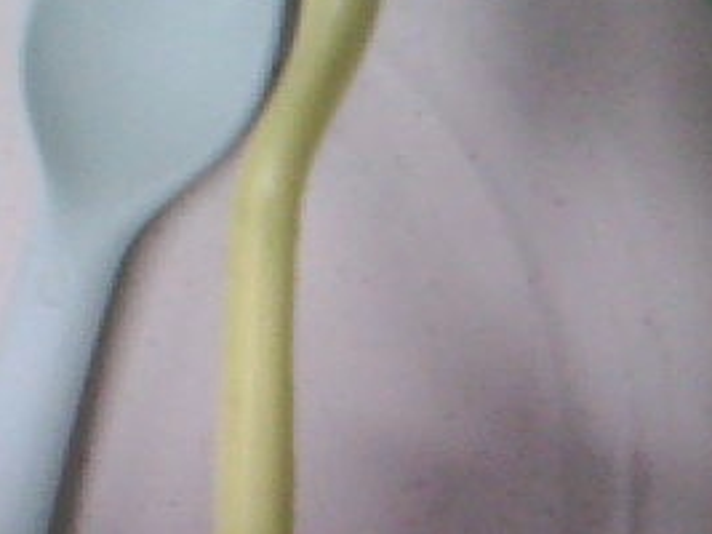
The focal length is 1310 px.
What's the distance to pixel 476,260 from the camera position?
171 millimeters
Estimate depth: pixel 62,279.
165 millimeters
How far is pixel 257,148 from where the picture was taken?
116 millimeters
